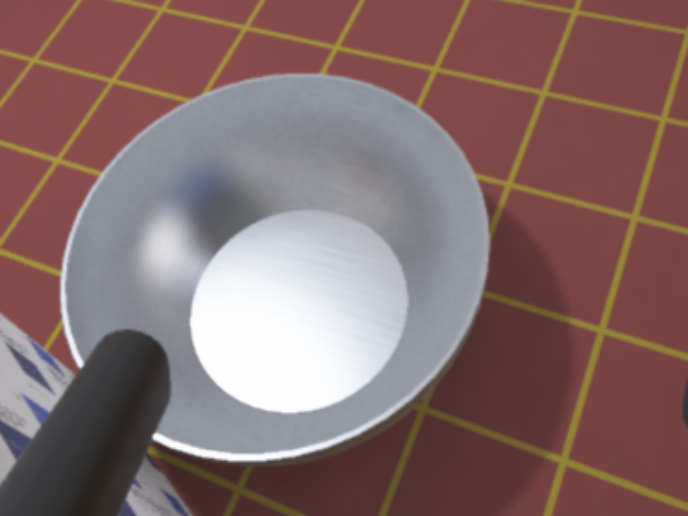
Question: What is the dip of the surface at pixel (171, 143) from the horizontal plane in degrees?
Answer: 78°

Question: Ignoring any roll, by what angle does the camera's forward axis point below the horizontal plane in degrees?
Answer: 61°

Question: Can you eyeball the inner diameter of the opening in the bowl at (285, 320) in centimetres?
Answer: 17.1 centimetres

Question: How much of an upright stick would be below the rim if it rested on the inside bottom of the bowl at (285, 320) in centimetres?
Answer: 6.0 centimetres

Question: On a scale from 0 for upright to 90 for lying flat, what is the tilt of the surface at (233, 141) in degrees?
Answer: 27°

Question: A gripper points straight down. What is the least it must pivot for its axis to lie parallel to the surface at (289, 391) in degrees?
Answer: 90°

